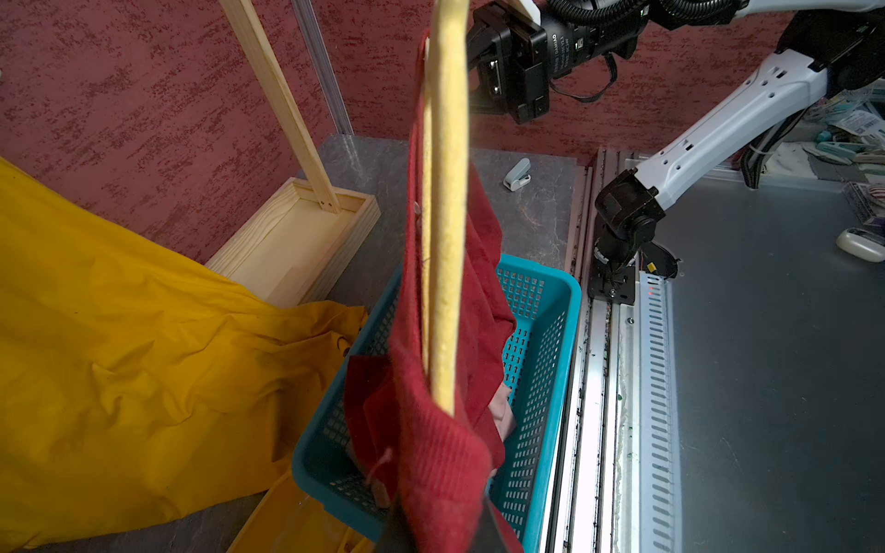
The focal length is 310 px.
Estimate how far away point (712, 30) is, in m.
0.544
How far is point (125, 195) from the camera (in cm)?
50.9
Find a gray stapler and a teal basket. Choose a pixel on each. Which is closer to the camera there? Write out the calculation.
Gray stapler: at (516, 174), depth ≈ 69.6 cm
Teal basket: at (540, 335), depth ≈ 48.9 cm
Depths: 48.9 < 69.6
Answer: teal basket
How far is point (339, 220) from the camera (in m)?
0.709
